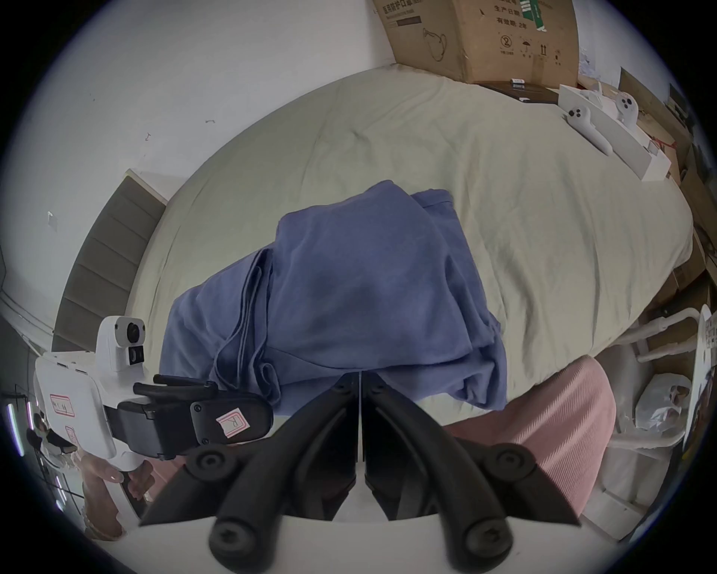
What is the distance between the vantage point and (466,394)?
0.119 meters

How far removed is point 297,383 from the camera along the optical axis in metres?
0.162

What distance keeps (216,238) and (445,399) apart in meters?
0.422

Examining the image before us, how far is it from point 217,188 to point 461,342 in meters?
0.647

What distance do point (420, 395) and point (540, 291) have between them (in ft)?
0.432

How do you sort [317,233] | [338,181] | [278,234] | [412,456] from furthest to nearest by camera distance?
[338,181] → [278,234] → [317,233] → [412,456]

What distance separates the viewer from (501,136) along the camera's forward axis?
0.695 ft

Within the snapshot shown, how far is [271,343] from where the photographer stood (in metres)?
0.180

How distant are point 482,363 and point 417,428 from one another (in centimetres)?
7.6

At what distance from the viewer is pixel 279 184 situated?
0.323 meters

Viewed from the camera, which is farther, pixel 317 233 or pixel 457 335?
pixel 317 233

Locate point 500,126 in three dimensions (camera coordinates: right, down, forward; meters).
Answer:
(0.226, -0.257, 0.222)

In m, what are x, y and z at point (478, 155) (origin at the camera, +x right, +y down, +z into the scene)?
(0.154, -0.169, 0.210)

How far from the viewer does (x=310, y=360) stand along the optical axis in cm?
16.0

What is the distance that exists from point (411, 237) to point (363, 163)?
17.7 centimetres

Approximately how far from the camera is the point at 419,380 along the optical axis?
12.2 cm

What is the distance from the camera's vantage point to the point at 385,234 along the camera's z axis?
171 millimetres

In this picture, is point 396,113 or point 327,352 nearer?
point 327,352

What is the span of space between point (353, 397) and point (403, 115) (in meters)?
0.433

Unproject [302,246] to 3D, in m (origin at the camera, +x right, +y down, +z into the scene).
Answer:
(-0.054, -0.040, 0.199)

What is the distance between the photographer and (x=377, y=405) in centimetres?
7.5

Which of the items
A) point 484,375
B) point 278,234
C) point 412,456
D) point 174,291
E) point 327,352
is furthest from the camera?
point 174,291

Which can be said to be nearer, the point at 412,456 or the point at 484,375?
the point at 412,456
